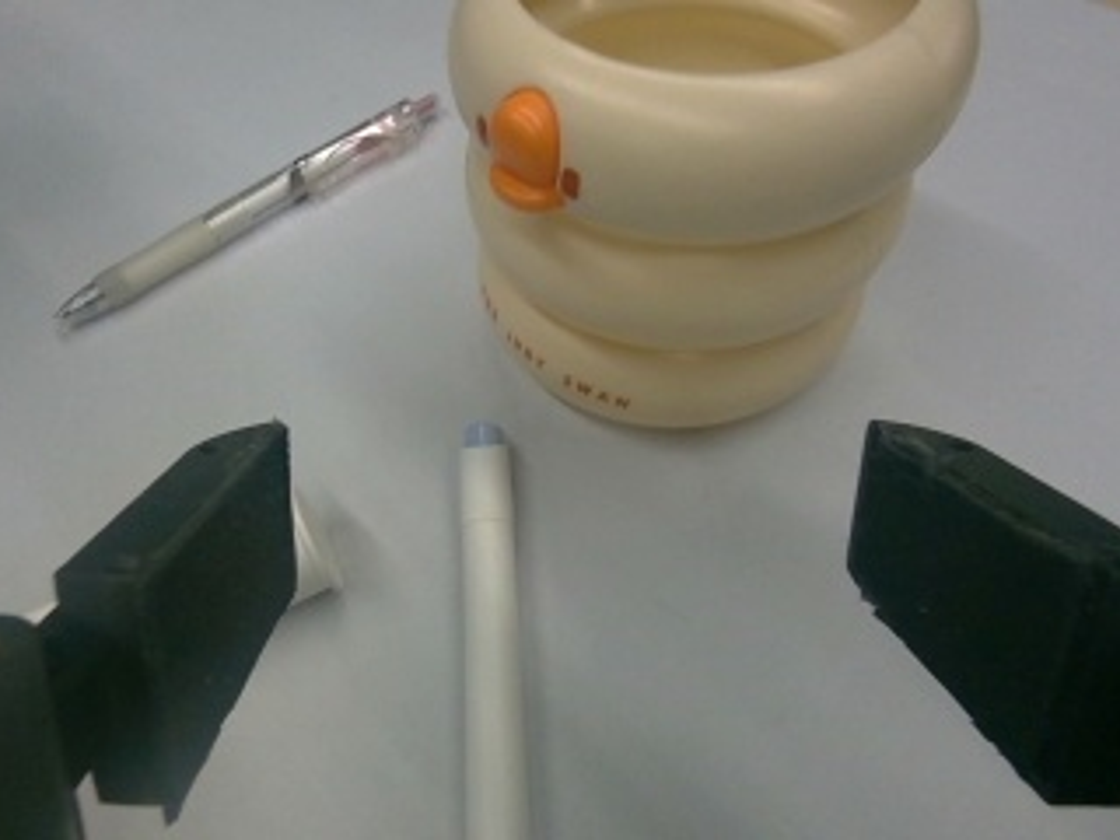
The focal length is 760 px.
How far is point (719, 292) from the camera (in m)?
0.151
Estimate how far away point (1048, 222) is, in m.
0.232
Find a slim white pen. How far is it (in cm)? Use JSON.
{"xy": [386, 131], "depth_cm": 26.7}
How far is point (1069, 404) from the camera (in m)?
0.198
